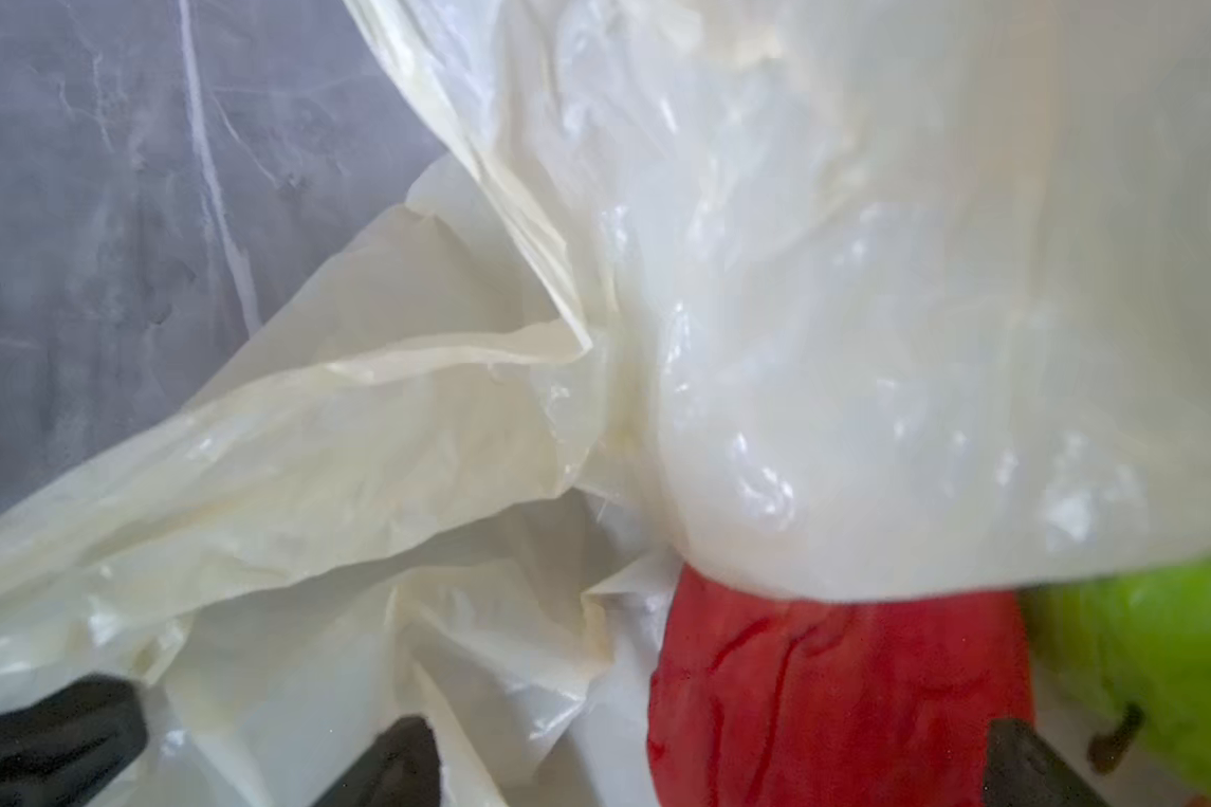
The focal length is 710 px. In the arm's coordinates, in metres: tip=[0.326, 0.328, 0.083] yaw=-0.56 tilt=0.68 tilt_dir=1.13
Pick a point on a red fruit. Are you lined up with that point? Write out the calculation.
Red fruit: at (824, 713)
Spot straight below the gripper: (715, 729)
Error right in the image ≈ 0.016 m
Error up in the image ≈ 0.003 m
Image right, in the arm's axes = (cos(yaw), sin(yaw)) = (cos(-0.56), sin(-0.56)) = (0.847, -0.531)
Image up, in the arm's axes = (-sin(yaw), cos(yaw)) = (0.531, 0.847)
Move = error right × image right + error up × image up = 0.016 × (0.847, -0.531) + 0.003 × (0.531, 0.847) = (0.015, -0.006) m
New position = tip + move = (0.326, 0.328) + (0.015, -0.006) = (0.341, 0.322) m
Length of the move = √(0.015² + (-0.006)²) = 0.016 m
Lined up (within 0.02 m)? 0.016 < 0.02, so yes
